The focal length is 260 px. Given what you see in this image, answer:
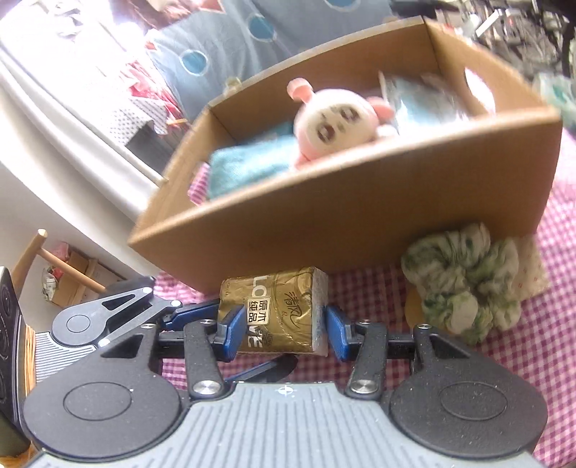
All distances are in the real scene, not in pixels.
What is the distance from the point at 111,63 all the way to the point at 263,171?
242.7 centimetres

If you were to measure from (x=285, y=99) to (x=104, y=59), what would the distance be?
7.883 ft

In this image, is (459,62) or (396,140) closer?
(396,140)

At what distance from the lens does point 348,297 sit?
0.737 ft

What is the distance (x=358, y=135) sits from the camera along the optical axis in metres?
0.254

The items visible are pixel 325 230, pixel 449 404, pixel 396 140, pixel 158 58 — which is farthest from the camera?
pixel 158 58

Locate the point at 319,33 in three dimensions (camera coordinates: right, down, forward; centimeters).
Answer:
(20.1, -127.1, 123.0)

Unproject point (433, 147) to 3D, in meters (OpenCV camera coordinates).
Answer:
(0.077, -0.051, 0.118)

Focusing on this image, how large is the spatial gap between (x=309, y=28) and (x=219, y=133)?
1390 millimetres

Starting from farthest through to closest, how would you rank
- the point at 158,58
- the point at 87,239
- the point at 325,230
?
the point at 158,58, the point at 87,239, the point at 325,230

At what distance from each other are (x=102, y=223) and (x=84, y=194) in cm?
15.8

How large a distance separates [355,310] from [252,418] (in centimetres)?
18.1

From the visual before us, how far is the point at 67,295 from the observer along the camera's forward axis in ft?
3.290

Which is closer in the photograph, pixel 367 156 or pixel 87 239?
pixel 367 156

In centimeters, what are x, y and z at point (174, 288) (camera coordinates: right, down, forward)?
(-16.0, 6.1, 36.1)

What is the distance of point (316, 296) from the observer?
0.134 m

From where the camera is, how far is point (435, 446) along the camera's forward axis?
0.115ft

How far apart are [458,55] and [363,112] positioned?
0.141m

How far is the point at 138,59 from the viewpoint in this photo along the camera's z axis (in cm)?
145.4

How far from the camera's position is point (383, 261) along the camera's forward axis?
0.215m

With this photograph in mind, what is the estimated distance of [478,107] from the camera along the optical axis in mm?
208

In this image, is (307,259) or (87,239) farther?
(87,239)

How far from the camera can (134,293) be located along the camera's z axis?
0.178 meters
